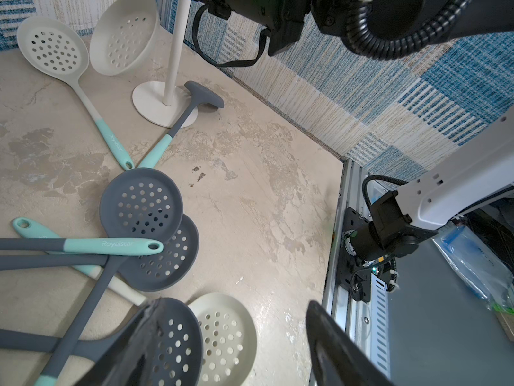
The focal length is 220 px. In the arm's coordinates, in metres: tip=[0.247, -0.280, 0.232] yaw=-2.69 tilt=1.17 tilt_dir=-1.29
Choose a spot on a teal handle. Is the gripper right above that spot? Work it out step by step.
Teal handle: pixel (155, 153)
Where the gripper would land: (168, 346)
Offset right in the picture ≈ -0.071 m
Offset up in the picture ≈ 0.258 m
Picture right, in the arm's axes = (cos(yaw), sin(yaw)) = (cos(-2.69), sin(-2.69)) = (-0.900, -0.436)
Picture up, in the arm's axes = (-sin(yaw), cos(yaw)) = (0.436, -0.900)
Move = offset right × picture right + offset up × picture up = -0.071 × (-0.900, -0.436) + 0.258 × (0.436, -0.900) = (0.176, -0.201) m
New position = tip + move = (0.247, -0.280) + (0.176, -0.201) = (0.423, -0.481) m
Length of the move = √(0.176² + (-0.201)²) = 0.267 m
Lined up (within 0.02 m)? 0.267 ≥ 0.02, so no
